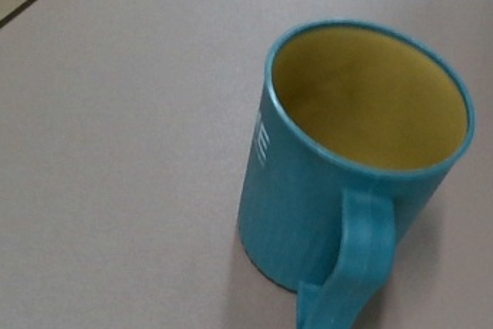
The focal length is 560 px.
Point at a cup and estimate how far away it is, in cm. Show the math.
Location: (366, 120)
Endpoints: (262, 272), (406, 37)
Size in the image = √((406 − 262)² + (272 − 37)²) = 276 px
Physical size ≈ 11.6 cm
Distance = focal length × physical size / size in the image = 560 × 11.6 / 276 = 23.5 cm
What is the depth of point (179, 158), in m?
0.278
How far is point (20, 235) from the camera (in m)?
0.231
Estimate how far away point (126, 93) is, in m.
0.297
